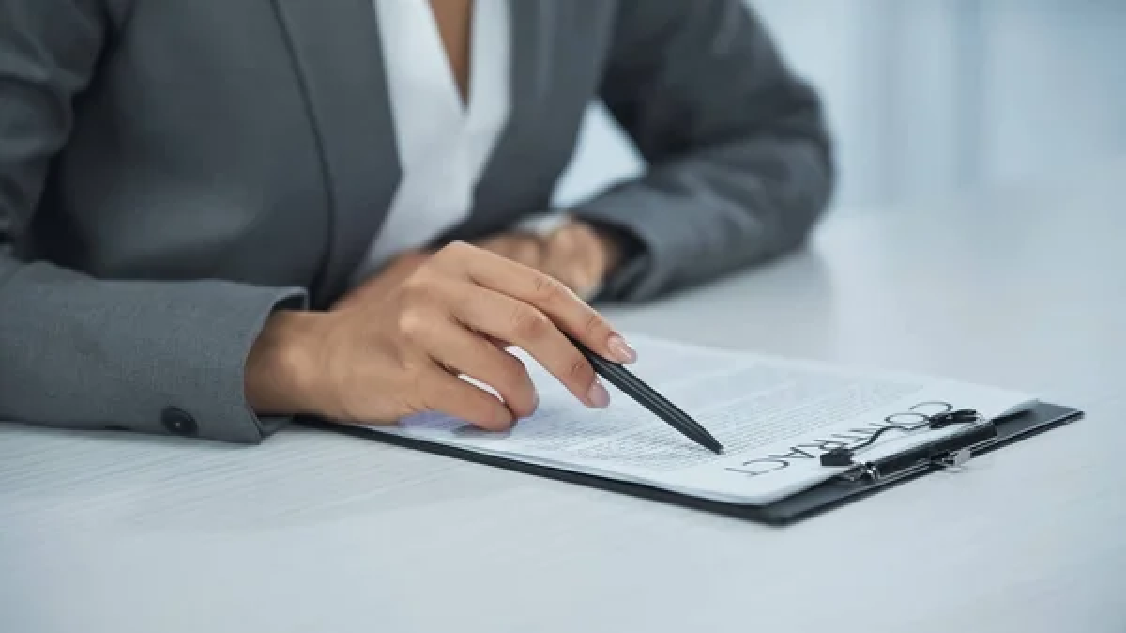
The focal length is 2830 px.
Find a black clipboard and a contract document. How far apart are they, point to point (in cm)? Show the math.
Black clipboard: at (774, 509), depth ~ 110.0 cm
Contract document: at (732, 410), depth ~ 123.7 cm
Offset in the image plane ~ 3.5 cm
Depth offset = 123.7 - 110.0 = 13.7 cm
Total distance = sqrt(offset in the image plane**2 + depth offset**2) = sqrt(3.5**2 + 13.7**2) = 14.1 cm
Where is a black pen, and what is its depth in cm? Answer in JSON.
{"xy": [650, 399], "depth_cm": 119.6}
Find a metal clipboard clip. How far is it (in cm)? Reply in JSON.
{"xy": [918, 453], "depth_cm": 115.4}
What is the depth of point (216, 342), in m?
1.256
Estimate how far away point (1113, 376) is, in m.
1.313
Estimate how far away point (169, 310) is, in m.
1.275
